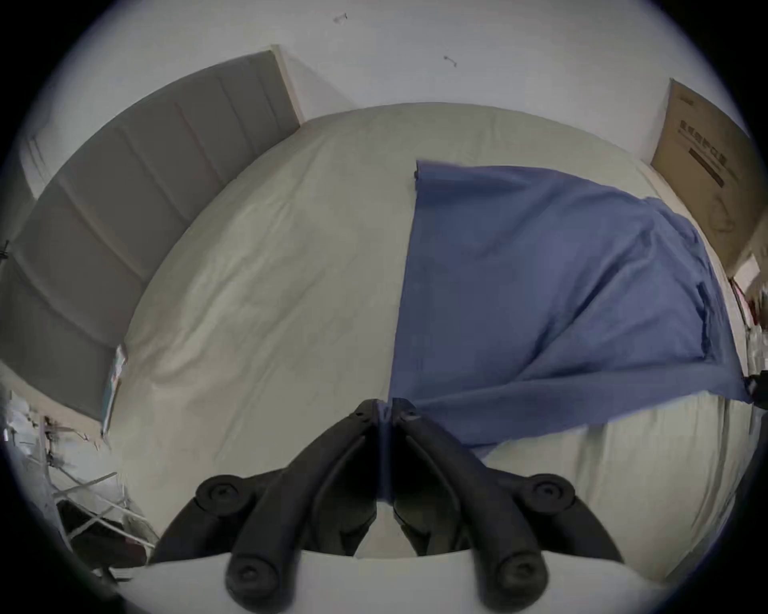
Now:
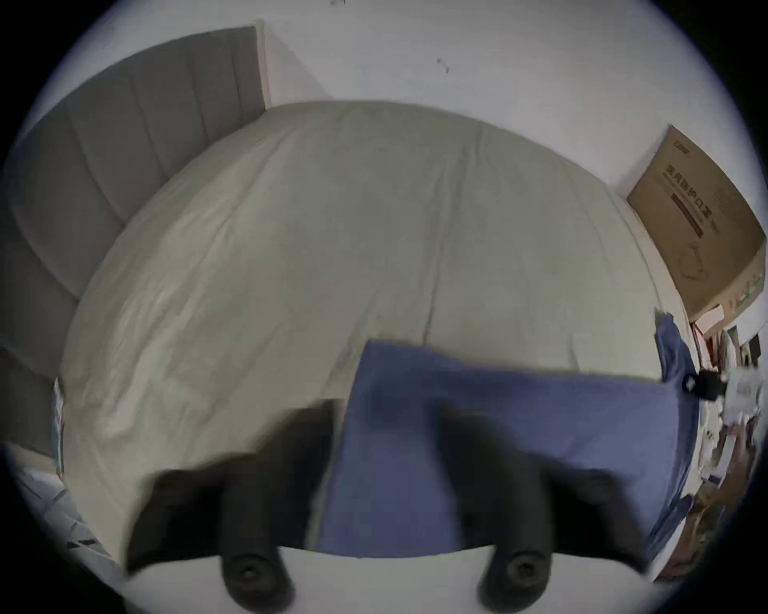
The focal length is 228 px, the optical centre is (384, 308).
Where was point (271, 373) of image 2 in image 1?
[332, 284]
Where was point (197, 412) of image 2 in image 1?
[266, 323]
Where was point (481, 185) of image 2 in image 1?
[493, 154]
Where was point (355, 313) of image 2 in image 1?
[395, 240]
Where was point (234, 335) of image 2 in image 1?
[302, 266]
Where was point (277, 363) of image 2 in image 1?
[336, 277]
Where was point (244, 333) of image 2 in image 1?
[310, 263]
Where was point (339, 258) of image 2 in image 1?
[381, 210]
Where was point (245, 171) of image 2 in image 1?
[295, 169]
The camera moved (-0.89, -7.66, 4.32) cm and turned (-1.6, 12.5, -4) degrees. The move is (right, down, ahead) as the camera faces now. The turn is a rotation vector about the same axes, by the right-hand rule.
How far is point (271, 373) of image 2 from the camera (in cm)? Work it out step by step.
Same point in image 1: (332, 284)
Lens distortion: too large to triangulate
Estimated depth ≈ 14.1 cm
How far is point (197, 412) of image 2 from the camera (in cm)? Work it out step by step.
Same point in image 1: (266, 323)
Lens distortion: too large to triangulate
Estimated depth ≈ 11.9 cm
